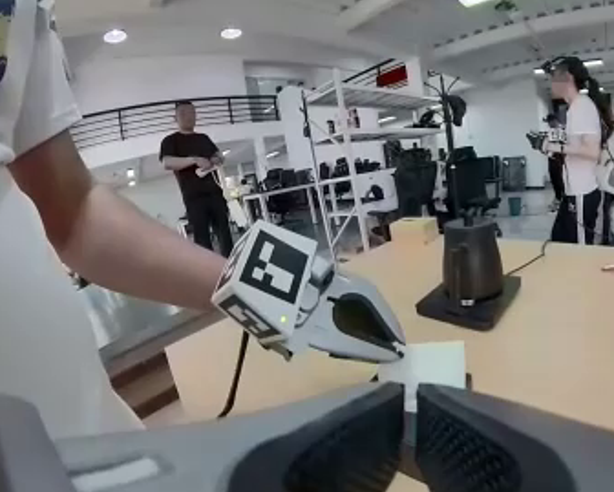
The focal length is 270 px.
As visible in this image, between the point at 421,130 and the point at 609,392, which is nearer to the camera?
the point at 609,392

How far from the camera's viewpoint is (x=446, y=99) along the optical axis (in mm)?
1808

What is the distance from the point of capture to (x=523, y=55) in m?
3.098

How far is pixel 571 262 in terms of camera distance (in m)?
0.495

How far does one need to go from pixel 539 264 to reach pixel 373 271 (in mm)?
501

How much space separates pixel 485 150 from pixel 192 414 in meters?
6.176

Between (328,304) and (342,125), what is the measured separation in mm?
2334

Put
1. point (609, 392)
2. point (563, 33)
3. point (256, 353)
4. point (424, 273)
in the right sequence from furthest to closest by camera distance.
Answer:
point (563, 33), point (424, 273), point (256, 353), point (609, 392)

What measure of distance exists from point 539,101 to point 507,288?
5797 millimetres

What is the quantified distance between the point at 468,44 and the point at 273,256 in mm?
4475

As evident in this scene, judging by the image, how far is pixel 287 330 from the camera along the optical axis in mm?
231

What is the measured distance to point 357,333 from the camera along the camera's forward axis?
27.7 cm

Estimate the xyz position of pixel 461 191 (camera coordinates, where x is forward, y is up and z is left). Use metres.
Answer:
(2.130, 0.502, -1.326)

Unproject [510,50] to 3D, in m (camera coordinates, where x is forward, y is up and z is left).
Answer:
(2.998, 3.244, -2.940)

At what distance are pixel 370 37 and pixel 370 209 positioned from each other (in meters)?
2.202

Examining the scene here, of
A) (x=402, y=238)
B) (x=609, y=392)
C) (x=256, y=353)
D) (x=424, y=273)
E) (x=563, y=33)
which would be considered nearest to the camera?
(x=609, y=392)

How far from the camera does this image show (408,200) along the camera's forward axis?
2155 mm

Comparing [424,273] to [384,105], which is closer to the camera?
[424,273]

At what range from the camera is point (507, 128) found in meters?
4.298

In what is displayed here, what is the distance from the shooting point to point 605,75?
2742 mm

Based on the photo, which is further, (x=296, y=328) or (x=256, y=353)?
(x=256, y=353)

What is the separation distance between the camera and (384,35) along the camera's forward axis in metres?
2.965

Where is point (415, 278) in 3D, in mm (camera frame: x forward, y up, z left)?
(713, -93, -293)
